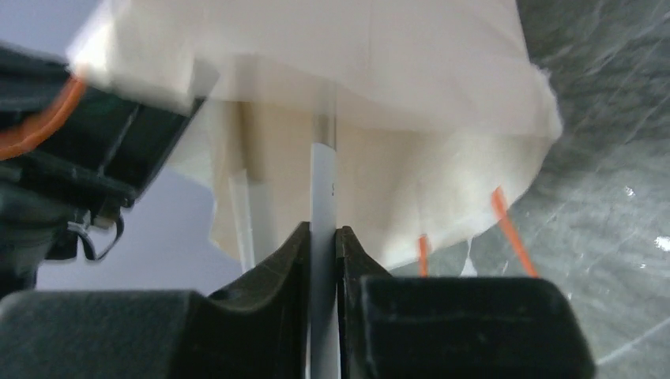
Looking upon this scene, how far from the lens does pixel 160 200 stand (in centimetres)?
66.7

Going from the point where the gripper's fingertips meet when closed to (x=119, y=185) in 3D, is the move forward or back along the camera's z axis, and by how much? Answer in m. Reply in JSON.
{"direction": "forward", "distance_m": 0.034}

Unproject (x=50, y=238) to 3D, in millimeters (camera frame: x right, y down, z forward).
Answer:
(-185, 32, 215)

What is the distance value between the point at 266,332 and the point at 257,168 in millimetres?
176

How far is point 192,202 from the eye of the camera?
70.0 cm

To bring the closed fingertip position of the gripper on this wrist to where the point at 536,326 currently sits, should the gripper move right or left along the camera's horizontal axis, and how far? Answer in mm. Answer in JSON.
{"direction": "right", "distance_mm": 24}

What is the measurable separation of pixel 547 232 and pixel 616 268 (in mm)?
42

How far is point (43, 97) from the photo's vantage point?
15.5cm

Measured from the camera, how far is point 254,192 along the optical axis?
0.739 ft

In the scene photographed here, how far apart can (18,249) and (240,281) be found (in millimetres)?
212

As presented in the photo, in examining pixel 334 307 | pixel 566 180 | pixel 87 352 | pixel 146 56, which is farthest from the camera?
pixel 566 180

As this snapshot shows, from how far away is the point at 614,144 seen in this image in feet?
0.604

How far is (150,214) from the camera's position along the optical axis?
2.181 ft

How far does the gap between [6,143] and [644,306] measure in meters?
0.331

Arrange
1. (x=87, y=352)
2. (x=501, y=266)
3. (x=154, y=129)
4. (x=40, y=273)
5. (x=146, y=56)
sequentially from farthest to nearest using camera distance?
(x=40, y=273), (x=501, y=266), (x=154, y=129), (x=146, y=56), (x=87, y=352)

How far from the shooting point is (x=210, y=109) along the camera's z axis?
20.4 centimetres

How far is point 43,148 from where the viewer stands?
164 mm

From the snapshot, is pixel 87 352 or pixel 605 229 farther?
pixel 605 229

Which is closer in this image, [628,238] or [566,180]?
[628,238]

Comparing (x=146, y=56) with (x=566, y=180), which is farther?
(x=566, y=180)

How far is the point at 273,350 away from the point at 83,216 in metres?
0.175

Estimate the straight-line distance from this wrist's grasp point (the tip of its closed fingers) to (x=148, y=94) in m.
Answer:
0.111

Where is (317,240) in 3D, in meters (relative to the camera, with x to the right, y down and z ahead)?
(-0.009, 0.020, 0.128)

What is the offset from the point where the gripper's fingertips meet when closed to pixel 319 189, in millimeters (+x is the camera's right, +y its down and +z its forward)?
(-3, -18, -9)

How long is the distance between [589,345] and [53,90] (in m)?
0.335

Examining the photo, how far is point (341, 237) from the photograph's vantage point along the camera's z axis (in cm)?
12.0

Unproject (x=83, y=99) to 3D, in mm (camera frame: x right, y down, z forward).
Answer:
(-123, -42, 161)
